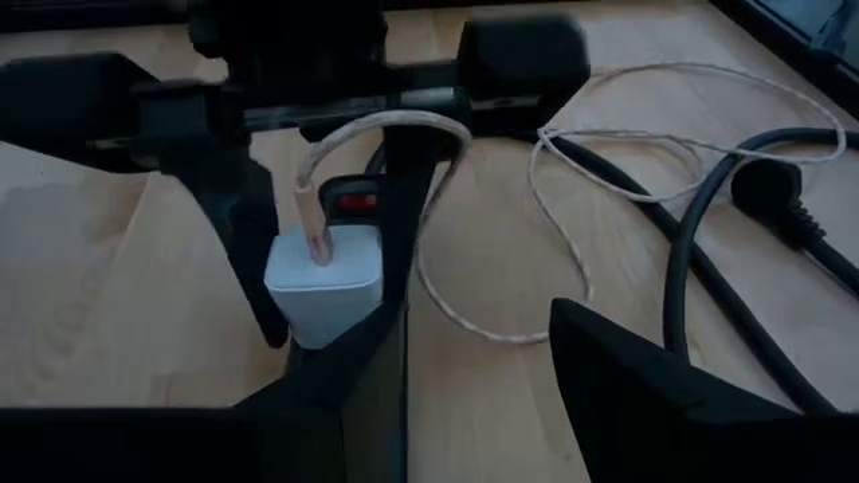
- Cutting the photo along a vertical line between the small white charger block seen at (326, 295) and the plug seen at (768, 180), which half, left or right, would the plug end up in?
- right
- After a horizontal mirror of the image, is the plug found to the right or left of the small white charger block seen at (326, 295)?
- left
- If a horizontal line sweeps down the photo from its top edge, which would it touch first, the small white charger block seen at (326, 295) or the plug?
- the plug
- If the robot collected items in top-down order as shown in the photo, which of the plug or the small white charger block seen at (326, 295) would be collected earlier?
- the plug
